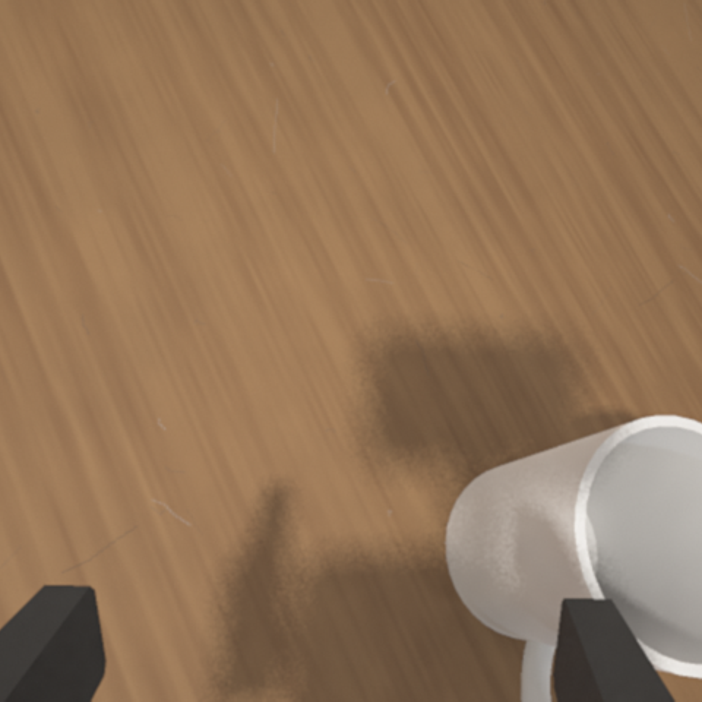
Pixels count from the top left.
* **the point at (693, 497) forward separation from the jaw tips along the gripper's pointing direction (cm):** 11
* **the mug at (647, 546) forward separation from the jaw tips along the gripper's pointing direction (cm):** 13
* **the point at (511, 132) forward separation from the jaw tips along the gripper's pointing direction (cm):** 28
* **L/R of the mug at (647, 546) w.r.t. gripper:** right
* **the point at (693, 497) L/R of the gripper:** right
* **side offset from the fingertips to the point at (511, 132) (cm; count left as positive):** -7
